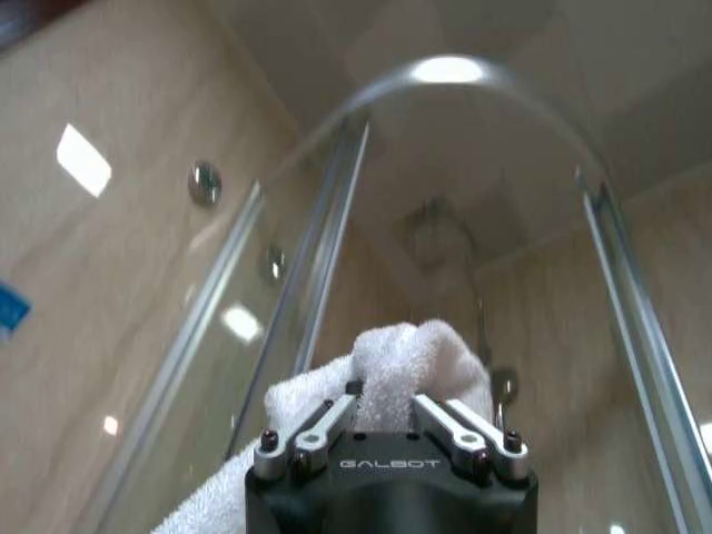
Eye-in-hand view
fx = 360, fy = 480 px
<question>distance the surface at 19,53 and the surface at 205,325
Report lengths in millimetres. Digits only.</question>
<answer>554</answer>
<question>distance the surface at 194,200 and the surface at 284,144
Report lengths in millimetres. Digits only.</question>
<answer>436</answer>
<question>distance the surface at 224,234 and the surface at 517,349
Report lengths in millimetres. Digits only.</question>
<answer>1009</answer>
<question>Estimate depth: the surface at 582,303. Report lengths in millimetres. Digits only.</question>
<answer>1204</answer>
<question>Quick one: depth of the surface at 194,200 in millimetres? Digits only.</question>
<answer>973</answer>
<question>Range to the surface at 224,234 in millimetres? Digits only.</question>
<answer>1020</answer>
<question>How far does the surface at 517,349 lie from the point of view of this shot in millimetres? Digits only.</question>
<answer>1270</answer>
